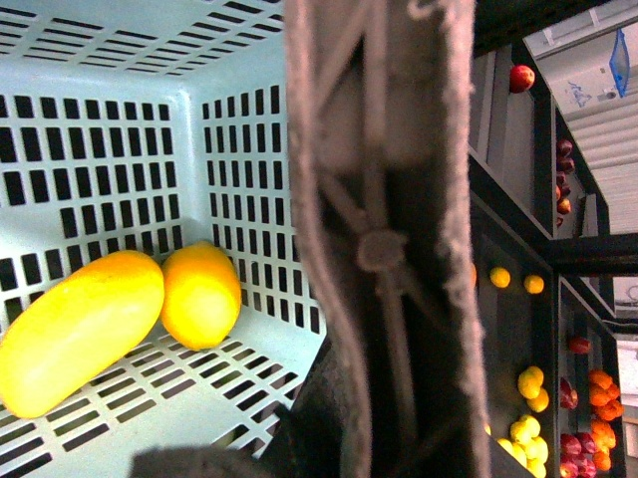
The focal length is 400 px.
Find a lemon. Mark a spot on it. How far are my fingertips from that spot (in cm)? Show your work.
Where the fingertips would meet: at (359, 316), depth ≈ 10.2 cm
Lemon: at (202, 289), depth ≈ 29.0 cm
Ahead = object depth − fingertip depth = 29.0 − 10.2 = 18.8 cm
Right of the fingertips ≈ -9.5 cm
Down from the fingertips ≈ 1.4 cm
Straight-line distance = √(ahead² + right² + down²) = √(18.8² + (-9.5)² + 1.4²) = 21.1 cm
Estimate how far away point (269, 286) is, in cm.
30.6
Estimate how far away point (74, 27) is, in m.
0.19
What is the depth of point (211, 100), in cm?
29.5
